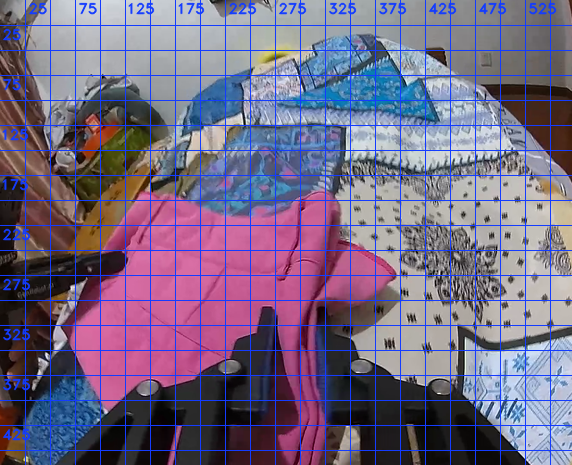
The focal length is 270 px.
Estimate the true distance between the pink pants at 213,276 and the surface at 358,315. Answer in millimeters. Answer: 95 millimeters.
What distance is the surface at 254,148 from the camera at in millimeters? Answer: 349 millimeters.
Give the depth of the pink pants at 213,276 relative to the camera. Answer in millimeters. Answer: 170 millimeters.
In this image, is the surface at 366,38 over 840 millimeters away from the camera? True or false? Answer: False.
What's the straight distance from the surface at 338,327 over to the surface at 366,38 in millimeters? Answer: 680 millimeters.
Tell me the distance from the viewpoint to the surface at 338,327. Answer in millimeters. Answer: 137 millimeters.
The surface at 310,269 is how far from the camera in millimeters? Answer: 133 millimeters.
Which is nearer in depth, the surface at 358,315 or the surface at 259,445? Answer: The surface at 259,445.
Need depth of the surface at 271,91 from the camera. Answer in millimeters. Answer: 652 millimeters.
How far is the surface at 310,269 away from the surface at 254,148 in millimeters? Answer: 259 millimeters.
